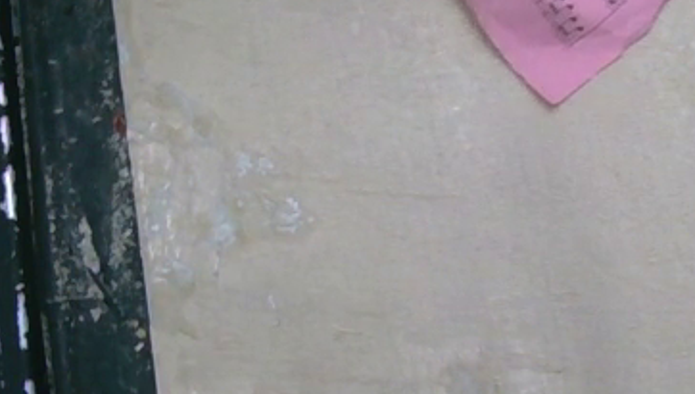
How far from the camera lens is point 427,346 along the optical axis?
0.962 ft

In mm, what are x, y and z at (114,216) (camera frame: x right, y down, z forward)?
(-82, 8, 329)

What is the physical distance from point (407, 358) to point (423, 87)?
10.0cm

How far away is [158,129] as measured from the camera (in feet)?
1.071

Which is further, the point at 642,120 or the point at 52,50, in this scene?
the point at 52,50

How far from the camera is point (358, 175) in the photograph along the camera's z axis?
31.2cm

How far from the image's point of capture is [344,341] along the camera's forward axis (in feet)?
0.978

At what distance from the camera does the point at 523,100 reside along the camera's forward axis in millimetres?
310

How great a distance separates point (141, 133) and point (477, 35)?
0.418ft

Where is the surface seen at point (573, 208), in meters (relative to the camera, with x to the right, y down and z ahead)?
(0.082, 0.004, 0.297)

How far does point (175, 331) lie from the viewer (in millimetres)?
308

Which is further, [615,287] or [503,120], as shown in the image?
[503,120]

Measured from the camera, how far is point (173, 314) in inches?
12.17

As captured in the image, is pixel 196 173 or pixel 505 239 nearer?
pixel 505 239

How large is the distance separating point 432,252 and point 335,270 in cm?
3.5

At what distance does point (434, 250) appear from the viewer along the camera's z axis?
301 mm

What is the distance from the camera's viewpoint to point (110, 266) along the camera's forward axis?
32.4 centimetres

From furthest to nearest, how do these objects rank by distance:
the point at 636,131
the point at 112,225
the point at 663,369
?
the point at 112,225, the point at 636,131, the point at 663,369

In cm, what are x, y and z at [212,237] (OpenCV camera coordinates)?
(-4.6, 1.5, 31.4)

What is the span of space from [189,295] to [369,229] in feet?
0.219

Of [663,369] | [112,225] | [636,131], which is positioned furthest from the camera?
[112,225]

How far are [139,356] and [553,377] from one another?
0.147 m

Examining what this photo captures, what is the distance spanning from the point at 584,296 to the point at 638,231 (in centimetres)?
3.2
